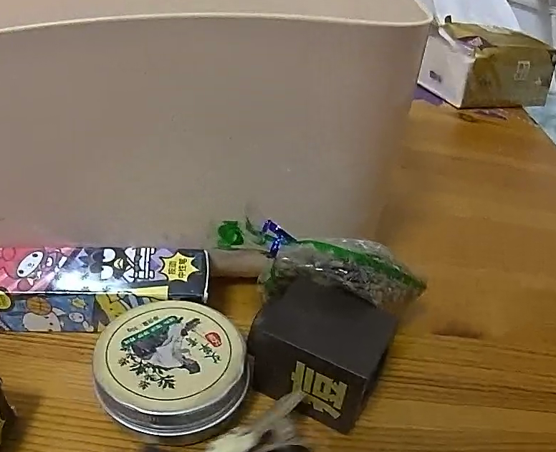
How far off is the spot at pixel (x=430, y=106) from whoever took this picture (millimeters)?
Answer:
449mm
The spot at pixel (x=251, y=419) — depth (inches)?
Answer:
6.9in
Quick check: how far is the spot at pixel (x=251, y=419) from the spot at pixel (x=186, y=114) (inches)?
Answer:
4.2in
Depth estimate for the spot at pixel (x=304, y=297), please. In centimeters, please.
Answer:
18.3cm
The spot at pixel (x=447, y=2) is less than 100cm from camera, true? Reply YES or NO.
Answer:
YES
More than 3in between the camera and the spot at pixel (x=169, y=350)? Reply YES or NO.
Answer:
YES
